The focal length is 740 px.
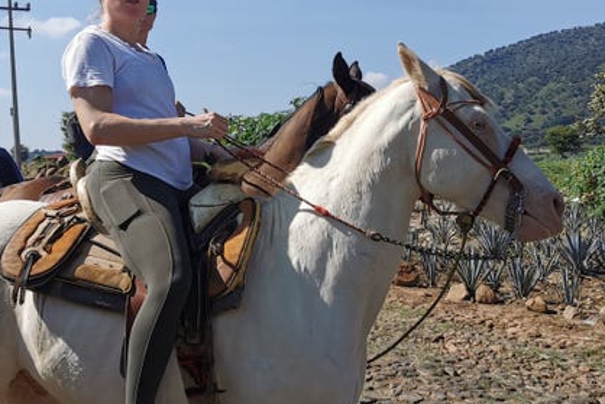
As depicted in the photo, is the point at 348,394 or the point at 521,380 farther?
the point at 521,380

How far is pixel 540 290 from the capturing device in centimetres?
989

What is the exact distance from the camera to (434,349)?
7.48 meters

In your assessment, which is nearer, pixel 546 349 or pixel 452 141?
pixel 452 141

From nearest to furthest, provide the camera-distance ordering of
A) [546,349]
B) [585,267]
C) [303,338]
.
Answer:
1. [303,338]
2. [546,349]
3. [585,267]

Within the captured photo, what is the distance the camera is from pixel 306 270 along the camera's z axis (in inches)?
101

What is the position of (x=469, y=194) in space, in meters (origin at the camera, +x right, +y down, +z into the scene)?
(0.58, -0.03, 2.55)

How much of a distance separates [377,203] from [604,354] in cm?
554

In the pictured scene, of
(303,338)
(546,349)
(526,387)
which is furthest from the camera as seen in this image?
(546,349)

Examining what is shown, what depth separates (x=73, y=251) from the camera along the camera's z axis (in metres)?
2.79

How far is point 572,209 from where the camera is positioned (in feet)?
46.6

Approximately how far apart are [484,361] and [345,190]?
4.98m

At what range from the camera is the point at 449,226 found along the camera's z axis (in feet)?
42.2

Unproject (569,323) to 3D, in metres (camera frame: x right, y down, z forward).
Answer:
(3.01, 1.36, 8.38)

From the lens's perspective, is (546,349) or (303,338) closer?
(303,338)

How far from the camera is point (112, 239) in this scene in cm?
274

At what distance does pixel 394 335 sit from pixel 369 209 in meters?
5.61

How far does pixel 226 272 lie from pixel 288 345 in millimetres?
325

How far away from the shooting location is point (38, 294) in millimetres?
2815

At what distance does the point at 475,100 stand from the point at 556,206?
0.46 meters

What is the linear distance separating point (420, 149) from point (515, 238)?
45 centimetres

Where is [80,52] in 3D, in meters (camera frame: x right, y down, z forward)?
(-0.78, -0.53, 2.57)

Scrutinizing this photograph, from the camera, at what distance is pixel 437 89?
2544mm
